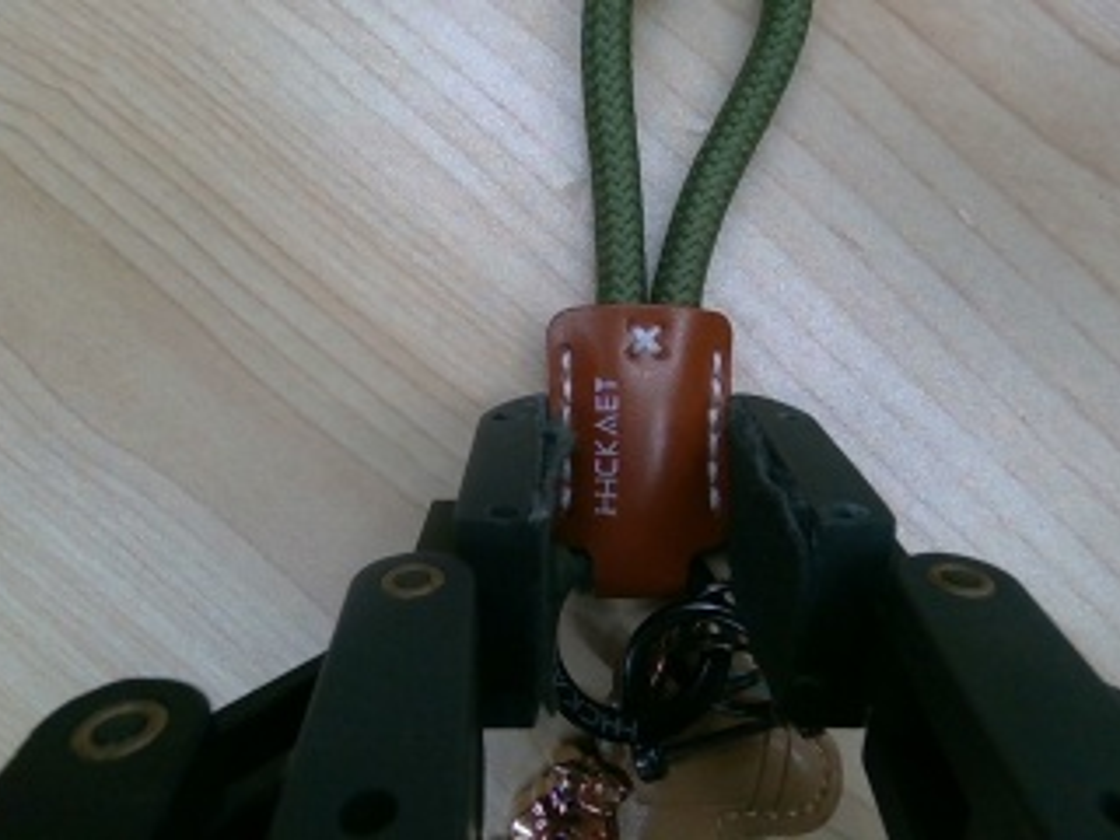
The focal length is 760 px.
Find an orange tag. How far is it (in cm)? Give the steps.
Position in the image: (638, 358)
Endpoints: (638, 306), (638, 596)
Apparent size = 596 - 306 = 290 px
Real size ≈ 3.3 cm
Distance = focal length · real size / apparent size = 760 · 3.3 / 290 = 8.6 cm
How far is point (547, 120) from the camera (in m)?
0.113
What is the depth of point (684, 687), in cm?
8.6
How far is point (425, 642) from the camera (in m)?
0.062
